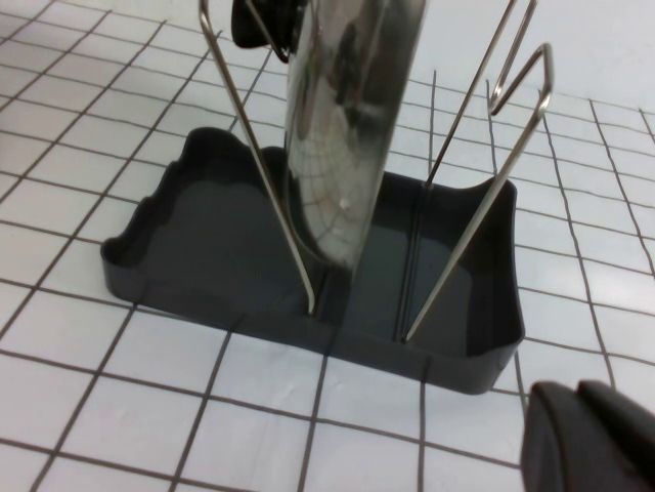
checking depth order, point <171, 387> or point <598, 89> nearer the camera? point <171, 387>
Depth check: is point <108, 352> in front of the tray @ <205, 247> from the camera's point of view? yes
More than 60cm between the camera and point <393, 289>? no
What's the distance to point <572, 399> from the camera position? 10.6cm
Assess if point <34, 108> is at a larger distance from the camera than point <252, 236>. yes
